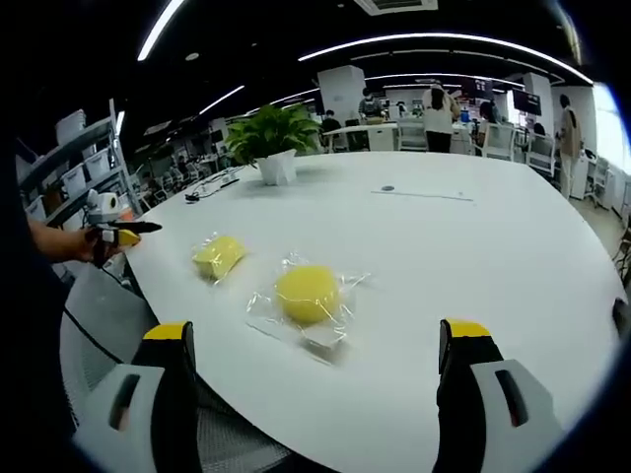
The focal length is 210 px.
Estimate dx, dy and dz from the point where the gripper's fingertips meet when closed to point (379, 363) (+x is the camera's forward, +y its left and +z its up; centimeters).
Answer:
(5.2, -5.4, -8.2)

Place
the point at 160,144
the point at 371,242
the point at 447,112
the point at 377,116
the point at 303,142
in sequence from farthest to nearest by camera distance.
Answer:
1. the point at 160,144
2. the point at 377,116
3. the point at 447,112
4. the point at 303,142
5. the point at 371,242

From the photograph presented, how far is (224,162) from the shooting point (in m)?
4.865

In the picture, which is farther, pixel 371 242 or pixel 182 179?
pixel 182 179

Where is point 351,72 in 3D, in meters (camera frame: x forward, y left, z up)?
(4.364, -0.945, 4.367)

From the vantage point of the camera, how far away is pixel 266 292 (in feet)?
1.019

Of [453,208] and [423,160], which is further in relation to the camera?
[423,160]

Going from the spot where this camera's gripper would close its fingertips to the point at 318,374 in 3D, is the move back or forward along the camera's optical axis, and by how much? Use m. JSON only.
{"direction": "forward", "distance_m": 0.055}

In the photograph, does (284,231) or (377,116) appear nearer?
(284,231)

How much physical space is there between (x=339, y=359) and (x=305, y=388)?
5.1 cm

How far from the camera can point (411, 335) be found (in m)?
0.197

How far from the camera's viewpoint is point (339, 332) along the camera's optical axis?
0.223 meters

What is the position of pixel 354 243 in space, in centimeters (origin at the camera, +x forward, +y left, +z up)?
(37.5, -6.9, -2.1)

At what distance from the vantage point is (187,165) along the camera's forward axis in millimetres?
4827

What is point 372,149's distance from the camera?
9.686 ft

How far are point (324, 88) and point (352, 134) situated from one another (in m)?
2.612

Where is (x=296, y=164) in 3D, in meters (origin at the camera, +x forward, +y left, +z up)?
(1.125, 0.116, 0.387)

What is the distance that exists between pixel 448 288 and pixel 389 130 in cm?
304.5

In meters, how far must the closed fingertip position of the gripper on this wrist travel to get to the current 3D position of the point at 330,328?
0.118

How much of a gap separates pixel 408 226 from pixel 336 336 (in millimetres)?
267

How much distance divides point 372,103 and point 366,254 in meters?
4.464

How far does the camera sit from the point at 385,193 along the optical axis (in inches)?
21.36

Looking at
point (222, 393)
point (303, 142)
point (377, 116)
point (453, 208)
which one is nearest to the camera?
point (222, 393)

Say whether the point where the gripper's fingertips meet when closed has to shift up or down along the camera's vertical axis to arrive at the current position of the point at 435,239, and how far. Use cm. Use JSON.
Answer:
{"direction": "up", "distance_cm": 4.2}

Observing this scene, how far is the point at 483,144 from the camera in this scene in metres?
1.690

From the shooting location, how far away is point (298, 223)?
0.489m

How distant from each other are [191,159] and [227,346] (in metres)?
6.316
